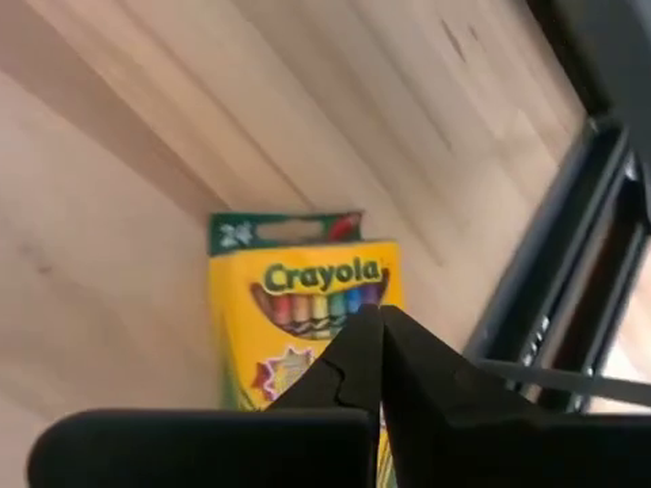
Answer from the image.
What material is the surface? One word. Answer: Wood
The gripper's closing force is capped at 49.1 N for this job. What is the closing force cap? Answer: The closing force is capped at 49.1 N.
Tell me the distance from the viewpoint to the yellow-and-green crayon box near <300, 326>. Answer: 5.7 inches
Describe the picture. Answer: A yellow and green box of Crayola crayons lies on a pale wooden surface, partly hidden by black gripper parts, with a dark object at the right.
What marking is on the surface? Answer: Wood grain with small dark knots
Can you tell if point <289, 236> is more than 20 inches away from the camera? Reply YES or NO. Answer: NO
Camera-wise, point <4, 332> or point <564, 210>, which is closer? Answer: Point <4, 332>
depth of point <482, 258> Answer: 8.9 inches
